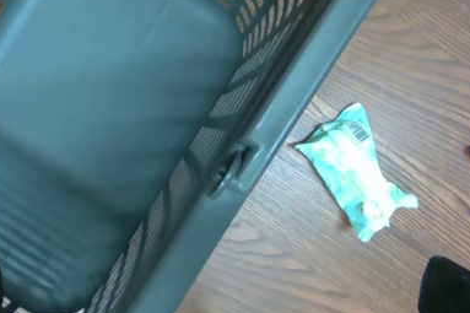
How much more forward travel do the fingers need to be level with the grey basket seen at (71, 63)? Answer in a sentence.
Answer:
The axial distance from the jaws to the grey basket is 338 mm.
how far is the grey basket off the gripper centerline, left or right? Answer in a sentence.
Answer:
Taken left-right from the claw, the grey basket is located 141 mm left.
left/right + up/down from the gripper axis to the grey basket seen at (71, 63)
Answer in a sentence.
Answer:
It's 141 mm left and 41 mm down in the gripper's frame.
